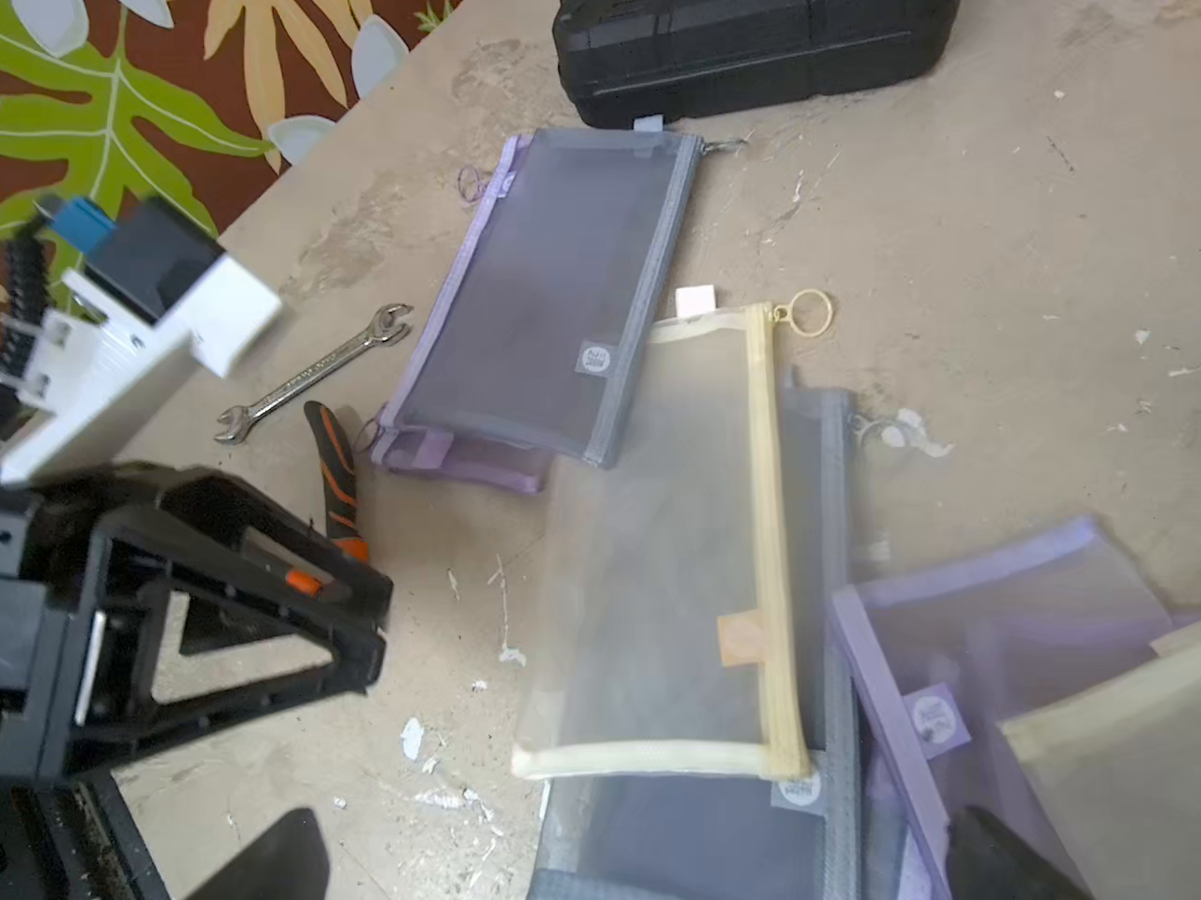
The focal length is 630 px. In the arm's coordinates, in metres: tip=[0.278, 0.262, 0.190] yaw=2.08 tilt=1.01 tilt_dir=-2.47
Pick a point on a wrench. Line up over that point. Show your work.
Wrench: pixel (385, 333)
Spot straight below the gripper: (740, 864)
Gap right in the picture ~ -0.219 m
Gap up in the picture ~ 0.292 m
Picture right, in the arm's axes = (cos(yaw), sin(yaw)) = (cos(2.08), sin(2.08)) = (-0.487, 0.873)
Picture up, in the arm's axes = (-sin(yaw), cos(yaw)) = (-0.873, -0.487)
Move = gap right * picture right + gap up * picture up = -0.219 * (-0.487, 0.873) + 0.292 * (-0.873, -0.487) = (-0.148, -0.333) m
Goal = tip + move = (0.278, 0.262) + (-0.148, -0.333) = (0.130, -0.071) m
Distance to move = sqrt((-0.148)**2 + (-0.333)**2) = 0.364 m
Lined up before the move (within 0.02 m)? 0.364 >= 0.02, so no
